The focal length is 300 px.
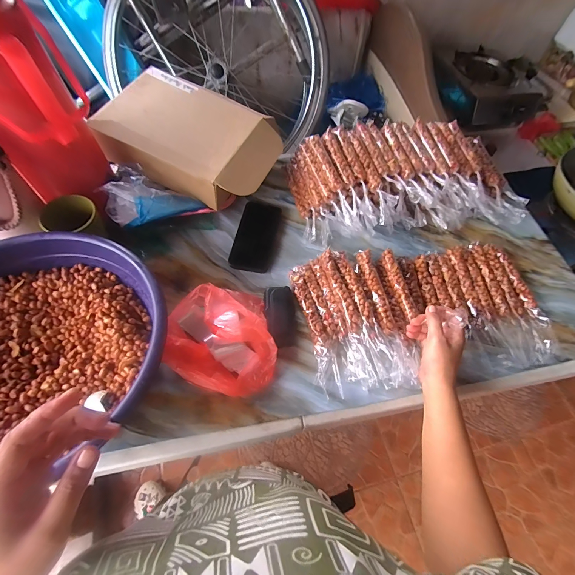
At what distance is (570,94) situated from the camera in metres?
1.27

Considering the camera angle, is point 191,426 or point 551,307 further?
point 551,307

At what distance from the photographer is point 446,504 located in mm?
336

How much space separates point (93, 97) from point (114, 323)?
69.8 cm

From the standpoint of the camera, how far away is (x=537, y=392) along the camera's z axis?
1.35 m

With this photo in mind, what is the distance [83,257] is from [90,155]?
0.16 m

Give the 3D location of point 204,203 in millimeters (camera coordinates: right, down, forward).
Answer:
(-163, -164, 581)

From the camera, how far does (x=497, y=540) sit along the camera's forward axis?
309 mm

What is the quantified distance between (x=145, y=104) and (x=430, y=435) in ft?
2.37

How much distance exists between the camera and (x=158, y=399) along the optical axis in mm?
436

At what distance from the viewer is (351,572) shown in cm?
19.7

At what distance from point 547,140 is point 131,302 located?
1.46m

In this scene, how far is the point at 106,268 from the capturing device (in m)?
0.48

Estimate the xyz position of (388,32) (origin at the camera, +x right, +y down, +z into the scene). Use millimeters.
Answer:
(302, -766, 908)

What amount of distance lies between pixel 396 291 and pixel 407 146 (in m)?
0.31

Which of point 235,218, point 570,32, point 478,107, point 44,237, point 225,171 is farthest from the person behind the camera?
point 570,32

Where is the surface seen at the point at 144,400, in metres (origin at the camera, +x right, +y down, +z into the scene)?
(-0.209, 0.164, 0.431)

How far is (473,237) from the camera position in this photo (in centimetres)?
62.7

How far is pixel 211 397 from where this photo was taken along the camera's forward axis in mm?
436

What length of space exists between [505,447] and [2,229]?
69.66 inches

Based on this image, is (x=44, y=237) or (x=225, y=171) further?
(x=225, y=171)

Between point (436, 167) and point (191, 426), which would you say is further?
point (436, 167)

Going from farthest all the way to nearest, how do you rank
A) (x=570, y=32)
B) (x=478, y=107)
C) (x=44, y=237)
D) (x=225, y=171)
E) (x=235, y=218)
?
(x=570, y=32)
(x=478, y=107)
(x=235, y=218)
(x=225, y=171)
(x=44, y=237)
